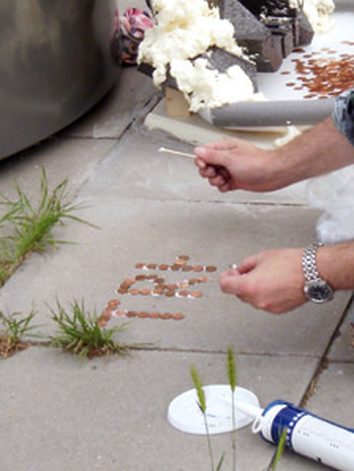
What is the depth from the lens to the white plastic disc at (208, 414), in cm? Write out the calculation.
Edge pixels: (167, 415), (260, 404)
Physical size across the view: about 20.1 cm
Size in the image = sqrt((260 - 167)^2 + (415 - 404)^2) = 94 px
Focal length: about 1300 px
Distance from the camera = focal length * physical size / size in the image = 1300 * 20.1 / 94 = 278.0 cm
